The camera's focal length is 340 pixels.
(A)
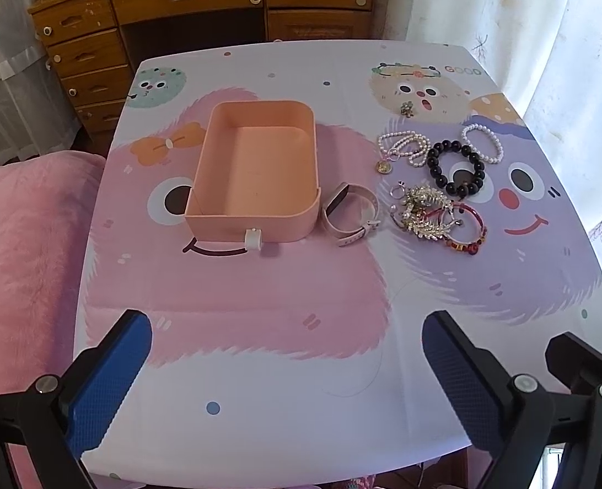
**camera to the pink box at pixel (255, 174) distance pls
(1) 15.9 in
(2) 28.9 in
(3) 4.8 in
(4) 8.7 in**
(1) 15.9 in

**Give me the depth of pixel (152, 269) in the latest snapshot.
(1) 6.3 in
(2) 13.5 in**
(2) 13.5 in

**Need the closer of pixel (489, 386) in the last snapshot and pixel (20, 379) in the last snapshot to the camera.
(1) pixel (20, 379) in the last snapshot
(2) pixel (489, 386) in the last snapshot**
(2) pixel (489, 386) in the last snapshot

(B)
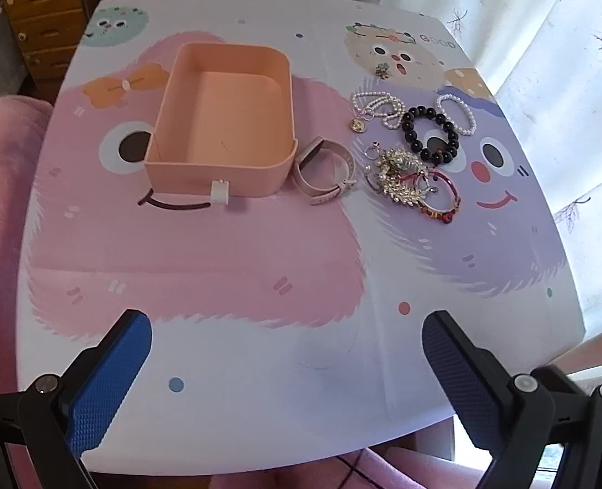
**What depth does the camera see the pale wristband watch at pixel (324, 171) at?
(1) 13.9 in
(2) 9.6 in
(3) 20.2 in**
(1) 13.9 in

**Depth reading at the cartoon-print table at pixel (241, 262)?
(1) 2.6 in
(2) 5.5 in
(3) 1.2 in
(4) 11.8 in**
(4) 11.8 in

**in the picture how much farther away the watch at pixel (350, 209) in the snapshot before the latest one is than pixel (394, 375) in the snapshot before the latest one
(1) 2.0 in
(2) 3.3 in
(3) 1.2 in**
(2) 3.3 in

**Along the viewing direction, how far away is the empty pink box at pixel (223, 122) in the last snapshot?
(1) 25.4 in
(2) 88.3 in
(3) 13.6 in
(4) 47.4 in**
(3) 13.6 in

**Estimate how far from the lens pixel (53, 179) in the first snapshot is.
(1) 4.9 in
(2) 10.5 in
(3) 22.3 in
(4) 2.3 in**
(3) 22.3 in

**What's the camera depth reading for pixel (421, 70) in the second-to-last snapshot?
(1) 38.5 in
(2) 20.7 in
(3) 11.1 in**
(2) 20.7 in

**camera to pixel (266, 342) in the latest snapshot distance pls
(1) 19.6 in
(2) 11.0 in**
(2) 11.0 in

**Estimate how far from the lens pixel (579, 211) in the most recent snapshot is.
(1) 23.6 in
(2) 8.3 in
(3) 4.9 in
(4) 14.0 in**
(4) 14.0 in

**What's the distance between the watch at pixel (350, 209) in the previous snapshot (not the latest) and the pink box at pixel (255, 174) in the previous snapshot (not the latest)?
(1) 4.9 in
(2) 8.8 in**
(1) 4.9 in

